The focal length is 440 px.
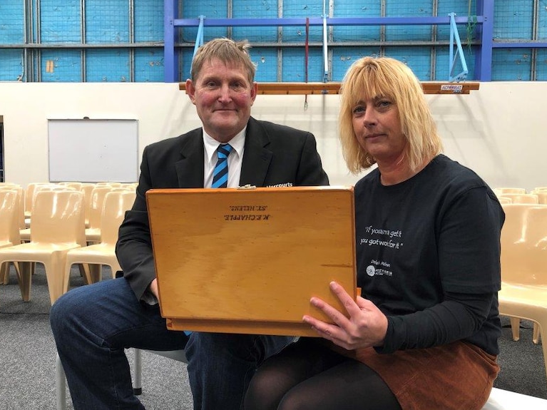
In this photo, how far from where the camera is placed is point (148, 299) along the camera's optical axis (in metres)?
1.22

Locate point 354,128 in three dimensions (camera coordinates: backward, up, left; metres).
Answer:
(-1.16, 0.20, -0.21)

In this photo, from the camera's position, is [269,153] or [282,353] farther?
[269,153]

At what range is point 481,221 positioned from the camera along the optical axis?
92 centimetres

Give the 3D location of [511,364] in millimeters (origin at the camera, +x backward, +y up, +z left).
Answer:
(-2241, -800, -1192)

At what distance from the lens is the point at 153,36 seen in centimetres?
828

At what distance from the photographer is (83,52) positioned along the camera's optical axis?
8383 millimetres

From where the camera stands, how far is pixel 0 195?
3359mm

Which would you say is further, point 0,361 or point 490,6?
point 490,6

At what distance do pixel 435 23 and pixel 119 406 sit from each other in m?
7.78

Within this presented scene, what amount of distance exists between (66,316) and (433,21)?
24.9 ft

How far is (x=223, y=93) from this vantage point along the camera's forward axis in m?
1.28

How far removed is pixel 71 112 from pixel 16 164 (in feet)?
4.47

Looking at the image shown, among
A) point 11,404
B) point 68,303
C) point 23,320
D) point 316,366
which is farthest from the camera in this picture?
point 23,320

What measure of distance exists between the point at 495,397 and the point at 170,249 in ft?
2.62

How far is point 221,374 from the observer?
1082mm

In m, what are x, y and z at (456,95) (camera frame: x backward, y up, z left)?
(-7.01, 1.71, -2.88)

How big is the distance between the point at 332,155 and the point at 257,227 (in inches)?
260

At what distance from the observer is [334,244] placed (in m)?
0.78

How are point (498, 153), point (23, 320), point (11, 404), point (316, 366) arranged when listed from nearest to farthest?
point (316, 366), point (11, 404), point (23, 320), point (498, 153)

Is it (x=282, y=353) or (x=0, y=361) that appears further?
(x=0, y=361)

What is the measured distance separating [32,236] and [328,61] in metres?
6.31

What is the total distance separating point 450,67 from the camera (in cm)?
722
